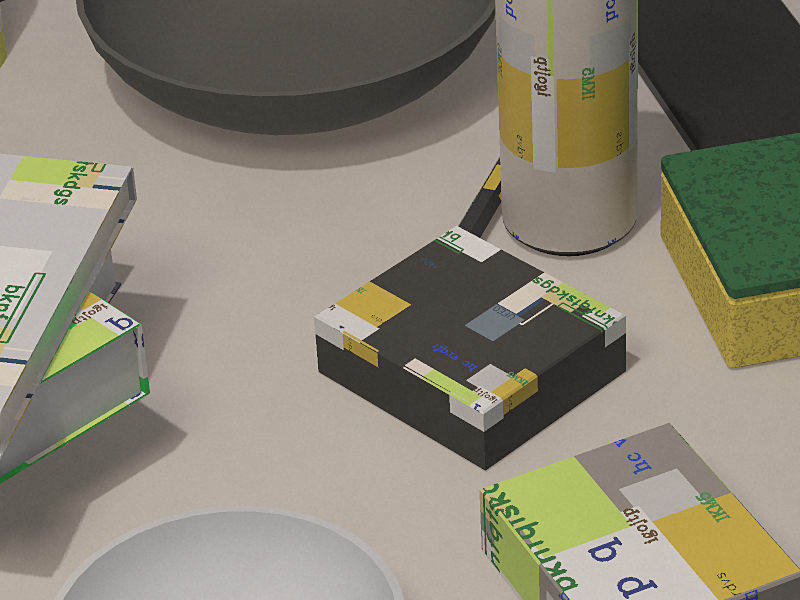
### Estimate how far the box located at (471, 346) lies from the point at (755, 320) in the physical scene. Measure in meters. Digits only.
0.105

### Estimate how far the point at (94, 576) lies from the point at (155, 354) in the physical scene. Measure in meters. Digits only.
0.150

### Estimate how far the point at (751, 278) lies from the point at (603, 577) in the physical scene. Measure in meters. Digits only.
0.158

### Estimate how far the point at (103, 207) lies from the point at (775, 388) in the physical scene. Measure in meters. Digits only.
0.252

